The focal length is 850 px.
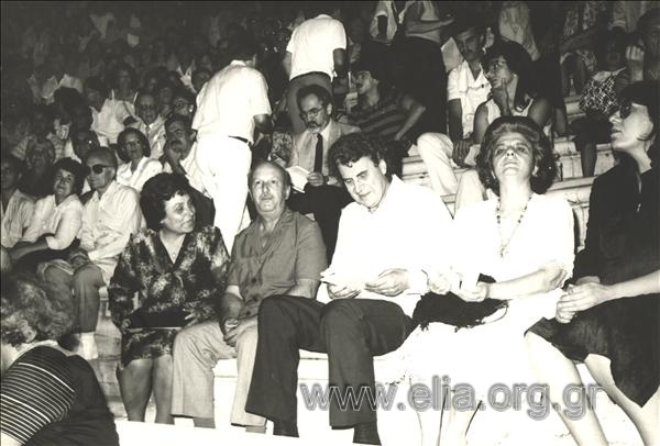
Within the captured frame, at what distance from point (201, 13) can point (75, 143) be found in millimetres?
1670

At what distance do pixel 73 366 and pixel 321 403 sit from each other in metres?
1.11

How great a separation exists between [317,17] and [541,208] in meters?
2.37

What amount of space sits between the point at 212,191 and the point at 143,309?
756 millimetres

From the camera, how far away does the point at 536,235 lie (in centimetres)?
324

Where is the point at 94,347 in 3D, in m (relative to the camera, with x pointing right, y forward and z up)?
(-1.23, 4.45, -0.65)

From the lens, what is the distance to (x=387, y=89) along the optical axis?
455 cm

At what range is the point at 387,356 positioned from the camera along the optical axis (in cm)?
335

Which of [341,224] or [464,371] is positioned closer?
[464,371]

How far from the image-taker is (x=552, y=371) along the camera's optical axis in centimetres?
308

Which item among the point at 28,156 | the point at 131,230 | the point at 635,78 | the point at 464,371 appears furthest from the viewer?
the point at 28,156

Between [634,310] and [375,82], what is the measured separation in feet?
6.91

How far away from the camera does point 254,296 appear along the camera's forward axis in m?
3.87

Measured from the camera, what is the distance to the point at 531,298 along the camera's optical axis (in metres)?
3.17

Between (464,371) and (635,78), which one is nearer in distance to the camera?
(464,371)

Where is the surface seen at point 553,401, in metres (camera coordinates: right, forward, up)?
(0.81, 3.08, -0.65)

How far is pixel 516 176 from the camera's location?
132 inches

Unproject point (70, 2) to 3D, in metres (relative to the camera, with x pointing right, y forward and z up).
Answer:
(-2.18, 7.20, 1.86)

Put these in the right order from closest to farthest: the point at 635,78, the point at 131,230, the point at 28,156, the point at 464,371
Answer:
the point at 464,371, the point at 635,78, the point at 131,230, the point at 28,156

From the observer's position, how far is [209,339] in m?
3.86

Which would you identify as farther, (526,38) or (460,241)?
(526,38)

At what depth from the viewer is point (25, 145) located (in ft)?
18.1

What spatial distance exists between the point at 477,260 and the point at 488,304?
226mm
